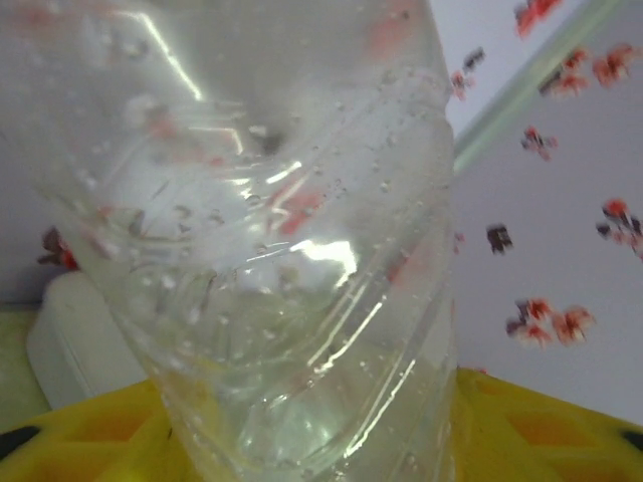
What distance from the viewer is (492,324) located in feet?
2.55

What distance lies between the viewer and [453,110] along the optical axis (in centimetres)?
72.9

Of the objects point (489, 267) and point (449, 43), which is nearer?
point (449, 43)

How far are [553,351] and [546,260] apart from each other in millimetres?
166

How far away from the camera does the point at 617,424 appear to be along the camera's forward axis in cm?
6.5

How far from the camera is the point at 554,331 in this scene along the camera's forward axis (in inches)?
28.03

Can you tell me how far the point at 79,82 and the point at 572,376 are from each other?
815mm

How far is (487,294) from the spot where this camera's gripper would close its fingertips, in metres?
0.77

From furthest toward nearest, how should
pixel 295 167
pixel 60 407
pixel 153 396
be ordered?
pixel 60 407 → pixel 295 167 → pixel 153 396

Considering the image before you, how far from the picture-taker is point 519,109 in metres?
0.77

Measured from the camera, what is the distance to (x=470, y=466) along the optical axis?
0.08 metres

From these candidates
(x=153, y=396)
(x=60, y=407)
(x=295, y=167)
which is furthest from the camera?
(x=60, y=407)

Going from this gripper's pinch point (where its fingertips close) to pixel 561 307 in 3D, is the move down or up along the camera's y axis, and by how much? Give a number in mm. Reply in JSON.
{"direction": "down", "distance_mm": 92}

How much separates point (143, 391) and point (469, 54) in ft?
2.35

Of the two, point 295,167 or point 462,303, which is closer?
point 295,167

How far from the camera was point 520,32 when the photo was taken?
0.67m

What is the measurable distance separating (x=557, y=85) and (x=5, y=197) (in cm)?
87.8

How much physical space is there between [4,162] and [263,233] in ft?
1.13

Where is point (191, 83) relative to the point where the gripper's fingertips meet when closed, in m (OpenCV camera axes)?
(-0.079, -0.124, 0.140)

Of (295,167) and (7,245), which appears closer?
(295,167)

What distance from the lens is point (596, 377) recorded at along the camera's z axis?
0.67 meters

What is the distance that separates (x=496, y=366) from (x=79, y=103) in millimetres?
793

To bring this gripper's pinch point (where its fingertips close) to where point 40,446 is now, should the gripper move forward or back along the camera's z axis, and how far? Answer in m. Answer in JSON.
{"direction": "back", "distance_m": 0.036}

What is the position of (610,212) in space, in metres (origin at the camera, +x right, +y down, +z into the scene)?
(0.497, -0.049, 0.672)

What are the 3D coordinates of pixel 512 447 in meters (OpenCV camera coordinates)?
(0.030, 0.032, 0.061)

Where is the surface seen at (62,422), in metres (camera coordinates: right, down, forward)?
(-0.044, 0.031, 0.066)

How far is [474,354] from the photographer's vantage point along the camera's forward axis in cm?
79.5
